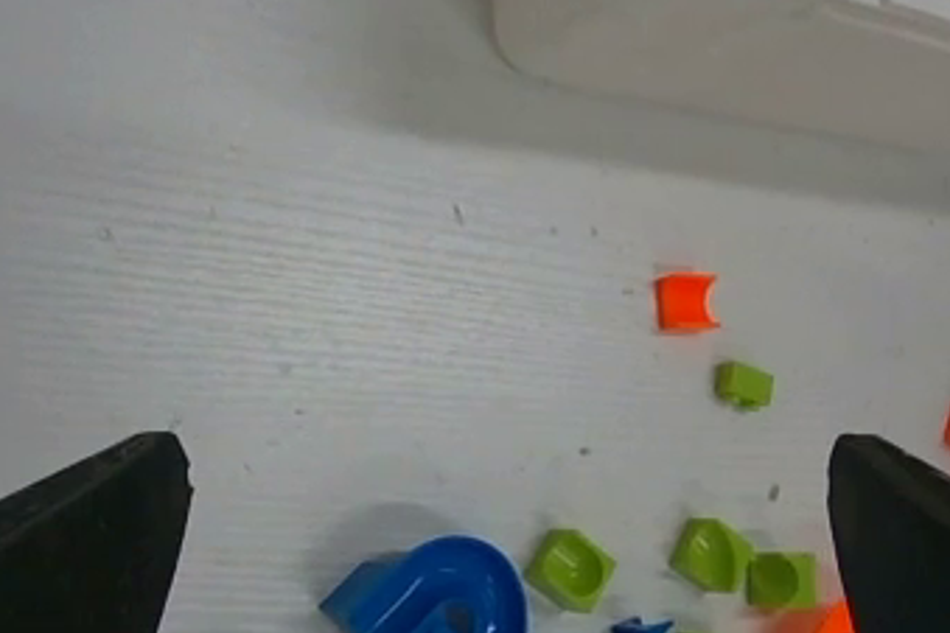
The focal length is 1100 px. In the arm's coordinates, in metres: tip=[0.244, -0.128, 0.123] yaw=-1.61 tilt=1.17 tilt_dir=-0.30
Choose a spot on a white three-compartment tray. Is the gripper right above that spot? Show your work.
White three-compartment tray: at (895, 71)
Spot straight below the gripper: (256, 504)
Error right in the picture: about 0.151 m
Error up in the picture: about 0.119 m
Picture right, in the arm's axes = (cos(yaw), sin(yaw)) = (cos(-1.61), sin(-1.61)) = (-0.039, -0.999)
Picture up, in the arm's axes = (-sin(yaw), cos(yaw)) = (0.999, -0.039)
Move = error right * picture right + error up * picture up = 0.151 * (-0.039, -0.999) + 0.119 * (0.999, -0.039) = (0.113, -0.155) m
Target = tip + move = (0.244, -0.128) + (0.113, -0.155) = (0.357, -0.283) m
Distance to move = sqrt(0.113^2 + (-0.155)^2) = 0.192 m
Lined up (within 0.02 m)? 0.192 >= 0.02, so no
